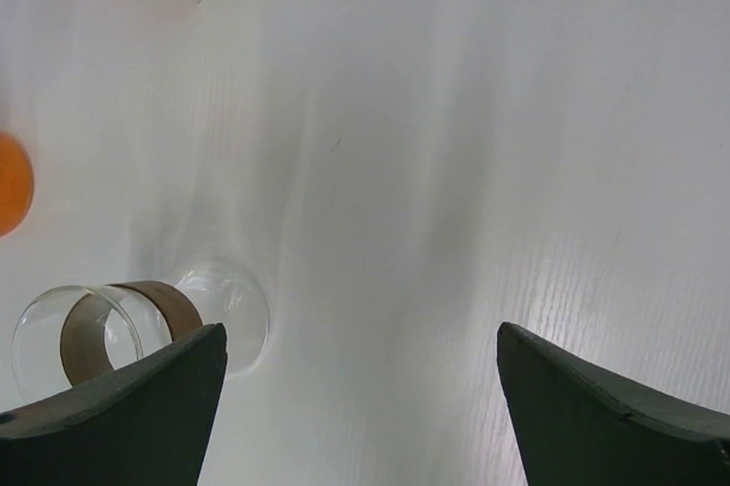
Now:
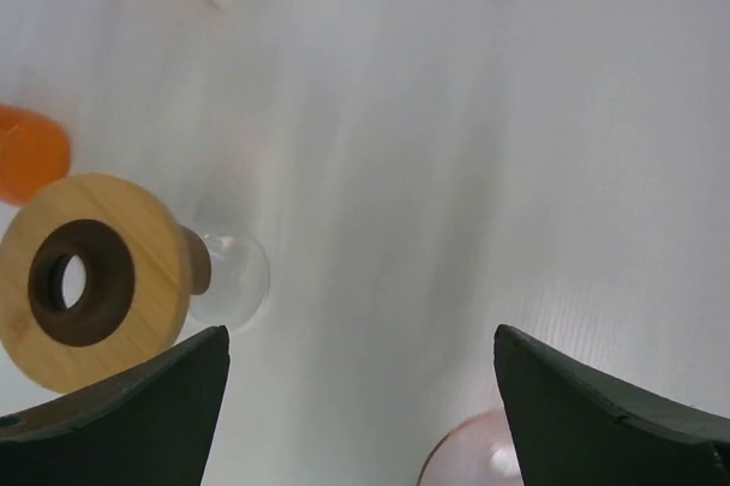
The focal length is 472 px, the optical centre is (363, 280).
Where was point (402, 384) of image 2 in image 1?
[422, 435]
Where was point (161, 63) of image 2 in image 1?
[127, 64]
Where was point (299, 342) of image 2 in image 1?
[307, 389]
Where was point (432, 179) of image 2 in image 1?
[453, 208]
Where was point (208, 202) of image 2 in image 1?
[195, 231]
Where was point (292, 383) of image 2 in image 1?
[301, 432]
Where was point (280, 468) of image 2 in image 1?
out of view
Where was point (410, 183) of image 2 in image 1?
[426, 212]
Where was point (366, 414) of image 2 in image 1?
[383, 466]
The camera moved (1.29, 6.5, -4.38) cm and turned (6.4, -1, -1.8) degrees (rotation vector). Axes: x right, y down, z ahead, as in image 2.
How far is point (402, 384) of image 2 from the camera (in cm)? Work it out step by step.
In image 1: (422, 435)
Lens distortion: small
With the camera's turn undone = (422, 435) rotated by (-6.4, 1, 1.8) degrees = (427, 498)
Shift in y = 498 − 384 = 114 px
Pixels from centre = 498 − 280 = 218 px
Depth = (focal length × move down − pixels from centre × move ahead) / shift = (472 × 6.5 − 218 × (-4.38)) / 114 = (3068 − (-954.84)) / 114 = 4022.84 / 114 = 35.3 cm
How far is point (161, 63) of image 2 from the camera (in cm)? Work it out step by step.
In image 1: (127, 64)
Lens distortion: small
With the camera's turn undone = (127, 64) rotated by (-6.4, 1, 1.8) degrees = (153, 120)
Shift in y = 120 − 63 = 57 px
Pixels from centre = 120 − 280 = -160 px
Depth = (focal length × move down − pixels from centre × move ahead) / shift = (472 × 6.5 − (-160) × (-4.38)) / 57 = (3068 − 700.8) / 57 = 2367.2 / 57 = 41.5 cm
